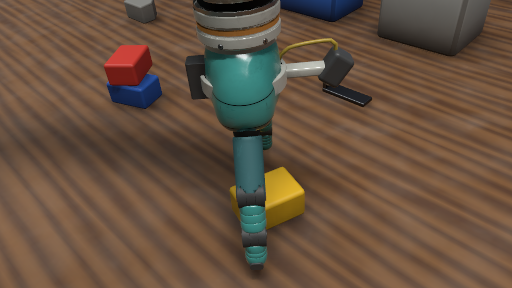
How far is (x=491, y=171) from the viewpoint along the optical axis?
426 mm

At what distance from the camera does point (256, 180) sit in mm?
306

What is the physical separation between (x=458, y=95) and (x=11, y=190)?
54.4 cm

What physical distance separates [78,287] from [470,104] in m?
0.48

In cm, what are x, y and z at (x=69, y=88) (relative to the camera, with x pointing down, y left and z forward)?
(-8.3, 27.8, 62.3)

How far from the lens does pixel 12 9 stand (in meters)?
0.92

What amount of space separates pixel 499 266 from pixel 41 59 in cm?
71.3

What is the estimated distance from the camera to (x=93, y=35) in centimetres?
77.2

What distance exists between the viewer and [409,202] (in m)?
0.40

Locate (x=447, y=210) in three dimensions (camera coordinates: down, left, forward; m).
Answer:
(0.062, -0.179, 0.391)

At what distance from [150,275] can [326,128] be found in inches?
10.30

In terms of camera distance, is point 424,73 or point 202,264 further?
point 424,73

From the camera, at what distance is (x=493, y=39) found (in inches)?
25.55

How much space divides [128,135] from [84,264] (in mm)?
189

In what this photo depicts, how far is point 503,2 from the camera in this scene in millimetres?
757

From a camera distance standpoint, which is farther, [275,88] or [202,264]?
[202,264]

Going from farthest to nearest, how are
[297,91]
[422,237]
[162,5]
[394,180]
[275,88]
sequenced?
[162,5]
[297,91]
[394,180]
[422,237]
[275,88]

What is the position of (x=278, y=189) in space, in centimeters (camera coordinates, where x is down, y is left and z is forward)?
(4.2, -2.1, 38.3)

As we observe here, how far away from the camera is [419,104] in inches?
20.75

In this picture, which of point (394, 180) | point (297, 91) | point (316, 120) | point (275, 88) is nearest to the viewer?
point (275, 88)

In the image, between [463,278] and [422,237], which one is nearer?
[463,278]

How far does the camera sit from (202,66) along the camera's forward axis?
307mm

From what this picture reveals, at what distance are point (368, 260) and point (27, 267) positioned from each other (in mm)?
300
